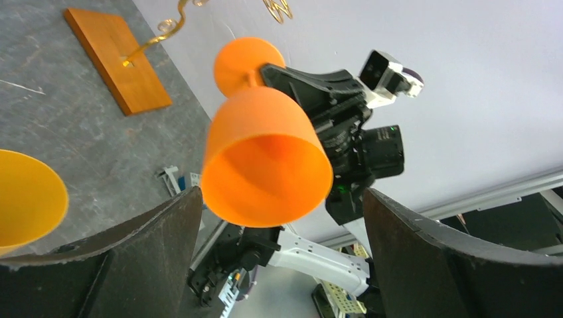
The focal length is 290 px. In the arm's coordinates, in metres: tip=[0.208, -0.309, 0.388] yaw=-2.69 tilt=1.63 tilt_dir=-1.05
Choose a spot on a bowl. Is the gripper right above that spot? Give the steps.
Bowl: pixel (265, 159)
Spot straight below the gripper: below the image
Error right in the image: about 0.018 m
Error up in the image: about 0.058 m
Image right, in the arm's axes = (cos(yaw), sin(yaw)) = (cos(-2.69), sin(-2.69)) = (-0.900, -0.436)
Image up, in the arm's axes = (-sin(yaw), cos(yaw)) = (0.436, -0.900)
Move = error right * image right + error up * image up = 0.018 * (-0.900, -0.436) + 0.058 * (0.436, -0.900) = (0.009, -0.060) m
Goal = tip + move = (0.208, -0.309) + (0.009, -0.060) = (0.217, -0.369) m
Length of the move = sqrt(0.009^2 + (-0.060)^2) = 0.061 m
Lined up (within 0.02 m)? 0.061 >= 0.02, so no
